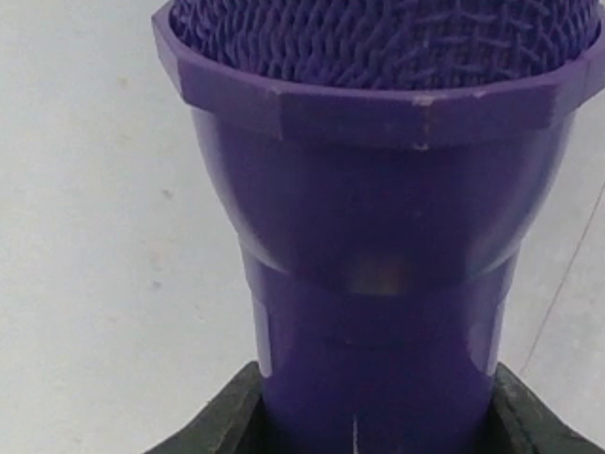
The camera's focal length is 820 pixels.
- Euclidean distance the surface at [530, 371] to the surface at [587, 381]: 19 millimeters.
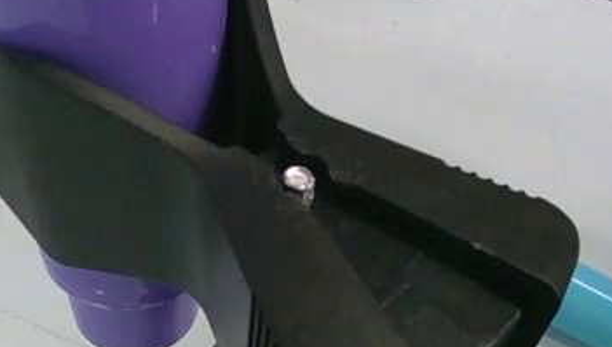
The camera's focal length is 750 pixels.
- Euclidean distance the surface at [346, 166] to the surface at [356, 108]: 360 millimeters.
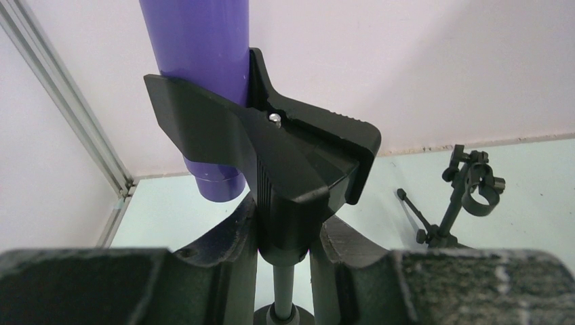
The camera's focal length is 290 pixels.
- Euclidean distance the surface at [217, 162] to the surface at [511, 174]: 629 millimeters.
